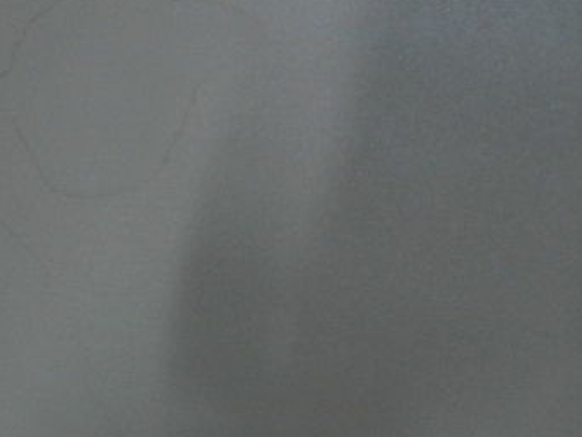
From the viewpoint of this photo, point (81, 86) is 0.242 metres away.
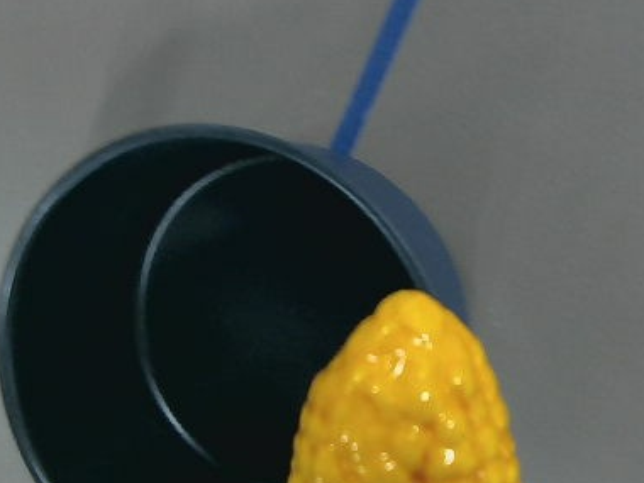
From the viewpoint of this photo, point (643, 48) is 0.293 metres away.
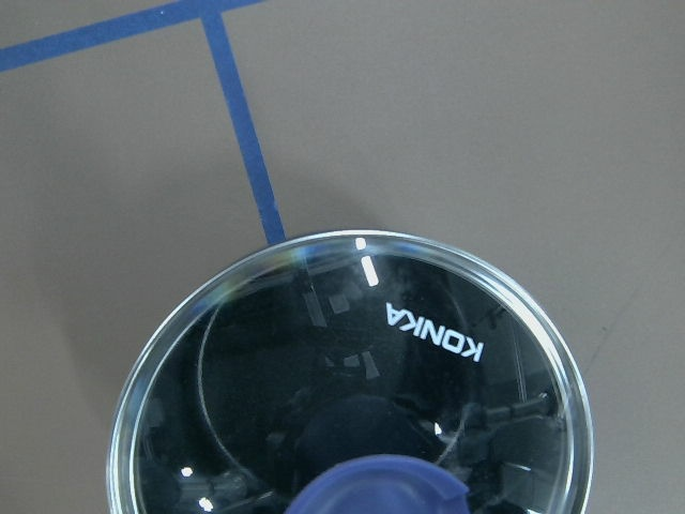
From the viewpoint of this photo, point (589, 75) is 0.262 metres away.
